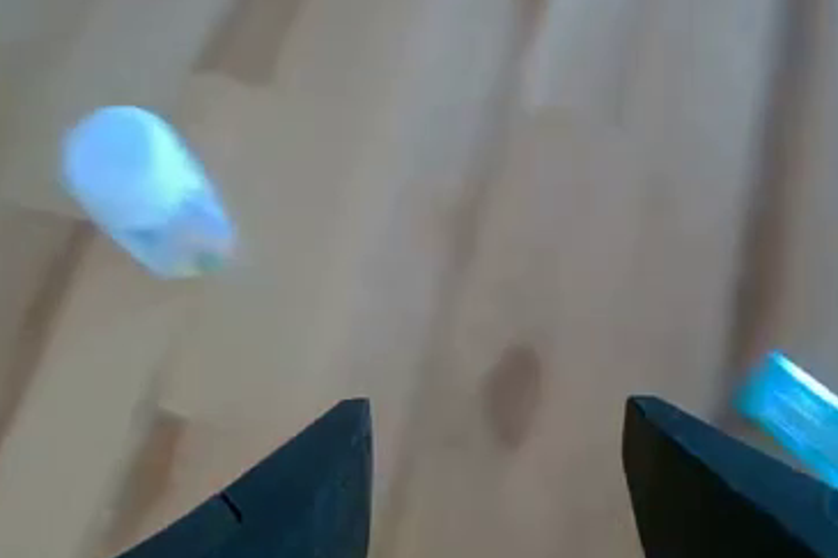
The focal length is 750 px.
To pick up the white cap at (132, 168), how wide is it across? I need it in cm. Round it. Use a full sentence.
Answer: For the white cap at (132, 168), the width is 3 cm.
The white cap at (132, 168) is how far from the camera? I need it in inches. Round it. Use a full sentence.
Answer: The range from the camera to the white cap at (132, 168) is 8 in.
